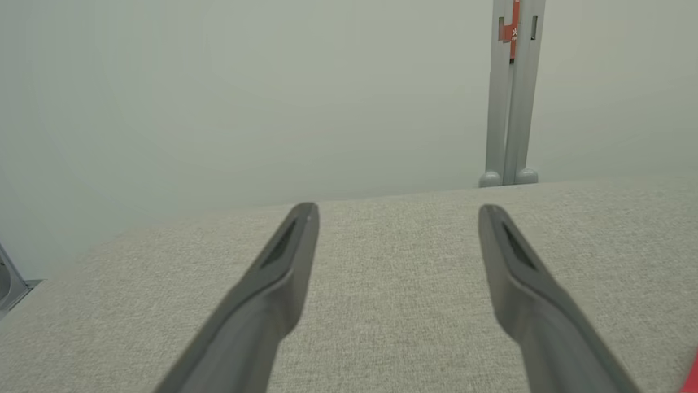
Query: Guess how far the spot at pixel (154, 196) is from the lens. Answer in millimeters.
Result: 763 mm.
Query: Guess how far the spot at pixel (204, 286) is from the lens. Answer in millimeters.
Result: 320 mm.
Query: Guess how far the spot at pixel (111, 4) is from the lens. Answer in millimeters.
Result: 606 mm.
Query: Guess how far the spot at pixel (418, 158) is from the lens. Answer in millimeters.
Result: 704 mm.
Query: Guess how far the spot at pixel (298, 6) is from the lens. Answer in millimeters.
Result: 596 mm.
